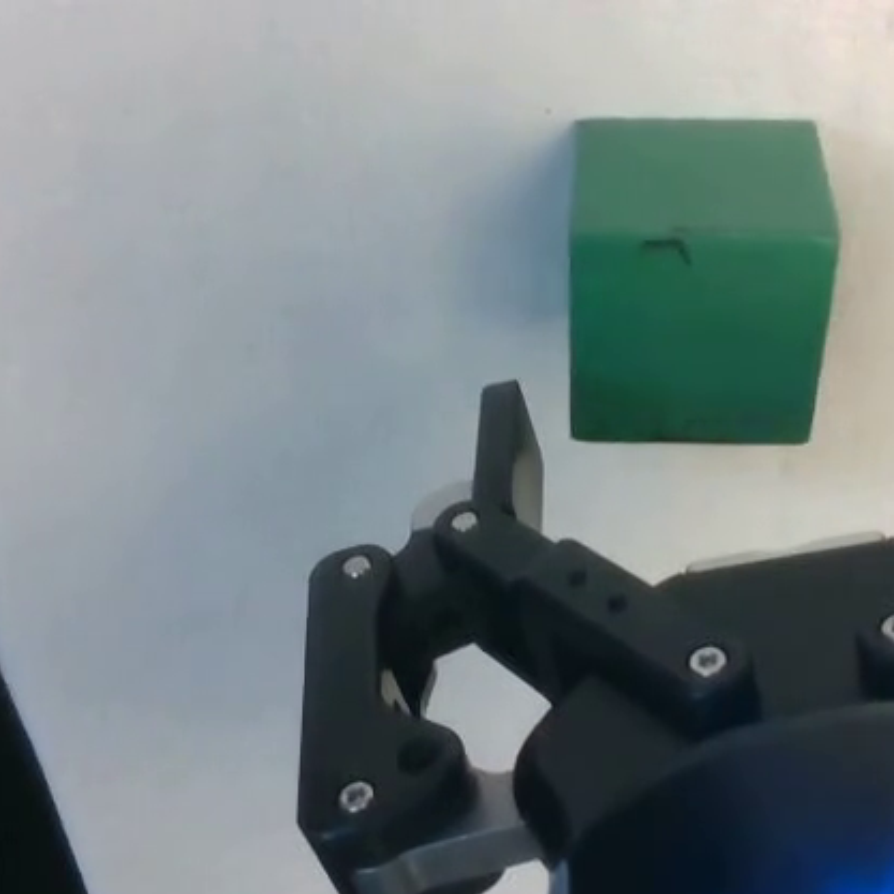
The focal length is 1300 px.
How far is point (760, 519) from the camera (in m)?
0.35
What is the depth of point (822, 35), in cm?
26.2
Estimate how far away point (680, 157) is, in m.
0.26
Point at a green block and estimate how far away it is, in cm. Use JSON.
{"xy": [704, 247], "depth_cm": 24.0}
